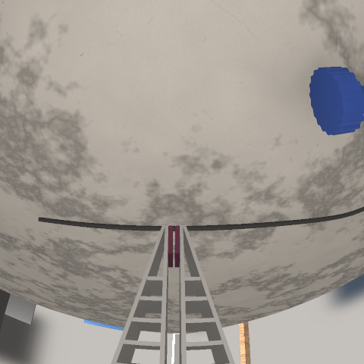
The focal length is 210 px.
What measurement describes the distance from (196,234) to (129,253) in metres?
0.071

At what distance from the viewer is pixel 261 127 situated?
9.8 centimetres

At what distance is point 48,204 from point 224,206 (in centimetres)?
13.2

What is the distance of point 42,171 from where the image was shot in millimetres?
119

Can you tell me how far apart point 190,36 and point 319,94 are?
2.31 inches

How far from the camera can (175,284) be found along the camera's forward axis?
0.256 metres

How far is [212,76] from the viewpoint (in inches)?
3.20

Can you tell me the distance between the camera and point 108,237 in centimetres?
17.3

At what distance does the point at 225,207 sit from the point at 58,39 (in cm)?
13.5

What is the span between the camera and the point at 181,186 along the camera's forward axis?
0.128 meters

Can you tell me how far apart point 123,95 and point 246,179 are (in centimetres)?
8.1

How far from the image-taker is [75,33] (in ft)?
0.214

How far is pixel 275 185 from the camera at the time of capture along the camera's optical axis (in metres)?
0.126

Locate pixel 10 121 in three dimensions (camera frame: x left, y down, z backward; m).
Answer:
(0.097, -0.035, -0.091)

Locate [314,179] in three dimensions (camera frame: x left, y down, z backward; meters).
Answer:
(-0.087, -0.001, -0.123)

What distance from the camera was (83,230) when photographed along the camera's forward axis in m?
0.167

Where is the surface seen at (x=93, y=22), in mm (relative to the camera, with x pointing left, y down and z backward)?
(34, -63, -63)
